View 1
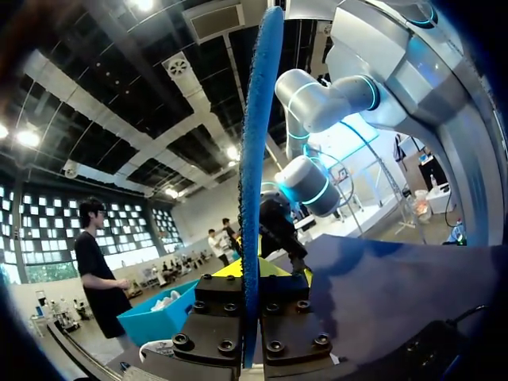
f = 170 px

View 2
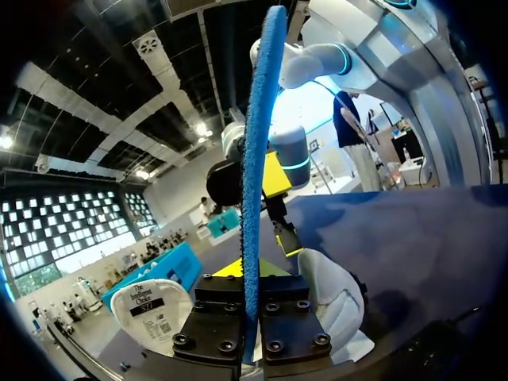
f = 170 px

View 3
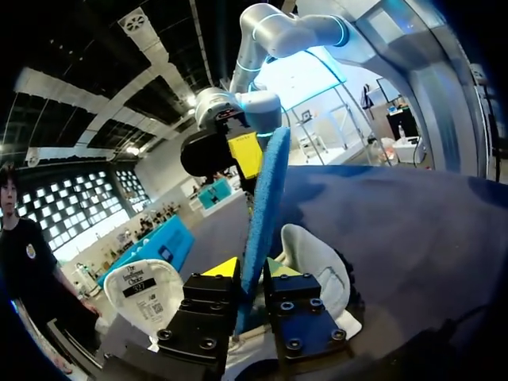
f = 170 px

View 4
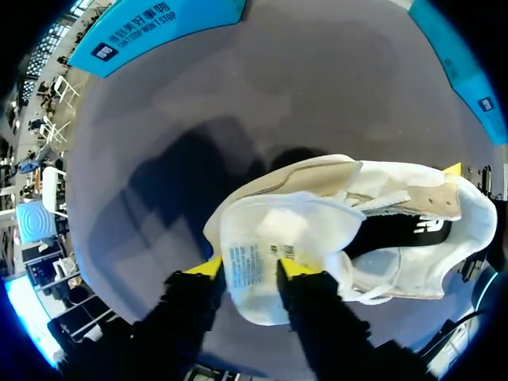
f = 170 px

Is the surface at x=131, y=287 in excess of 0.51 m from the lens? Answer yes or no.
No
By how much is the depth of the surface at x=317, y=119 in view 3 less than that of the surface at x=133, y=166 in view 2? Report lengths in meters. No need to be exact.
3.2 m
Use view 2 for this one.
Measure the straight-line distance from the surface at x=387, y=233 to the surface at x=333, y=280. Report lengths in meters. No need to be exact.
Approximately 0.2 m
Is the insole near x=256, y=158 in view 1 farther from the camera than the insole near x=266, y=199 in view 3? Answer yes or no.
No
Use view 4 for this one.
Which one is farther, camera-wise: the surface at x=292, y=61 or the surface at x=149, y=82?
The surface at x=149, y=82
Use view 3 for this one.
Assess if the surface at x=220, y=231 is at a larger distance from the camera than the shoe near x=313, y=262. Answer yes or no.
Yes
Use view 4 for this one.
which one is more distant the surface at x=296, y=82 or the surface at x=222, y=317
The surface at x=222, y=317
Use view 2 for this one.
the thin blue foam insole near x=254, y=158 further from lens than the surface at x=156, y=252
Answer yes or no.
No
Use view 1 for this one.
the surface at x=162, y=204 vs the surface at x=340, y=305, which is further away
The surface at x=162, y=204
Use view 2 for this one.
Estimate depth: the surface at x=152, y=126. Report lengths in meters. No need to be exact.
Approximately 5.2 m
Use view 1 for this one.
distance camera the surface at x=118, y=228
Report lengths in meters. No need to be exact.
Approximately 5.7 m
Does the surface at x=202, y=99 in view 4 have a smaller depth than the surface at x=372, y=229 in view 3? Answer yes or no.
Yes
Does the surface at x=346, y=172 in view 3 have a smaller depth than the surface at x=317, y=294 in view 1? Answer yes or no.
No
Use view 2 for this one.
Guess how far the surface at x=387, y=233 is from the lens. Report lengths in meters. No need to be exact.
Approximately 0.2 m
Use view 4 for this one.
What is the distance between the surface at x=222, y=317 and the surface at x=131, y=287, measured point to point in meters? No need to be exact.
Approximately 0.2 m
